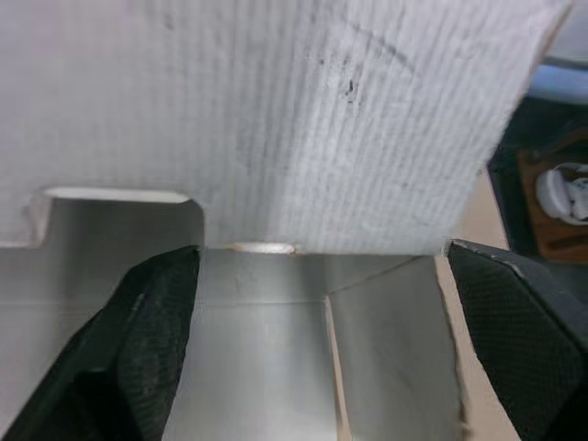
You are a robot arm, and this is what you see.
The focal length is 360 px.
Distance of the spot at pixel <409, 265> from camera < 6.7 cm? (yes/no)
No.
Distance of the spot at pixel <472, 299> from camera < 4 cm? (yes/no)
No.
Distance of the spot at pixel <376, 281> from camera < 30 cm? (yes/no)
Yes.
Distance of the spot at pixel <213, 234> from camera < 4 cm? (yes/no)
No.
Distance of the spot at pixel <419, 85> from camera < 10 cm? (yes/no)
Yes.
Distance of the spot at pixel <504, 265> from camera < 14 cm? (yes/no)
Yes.
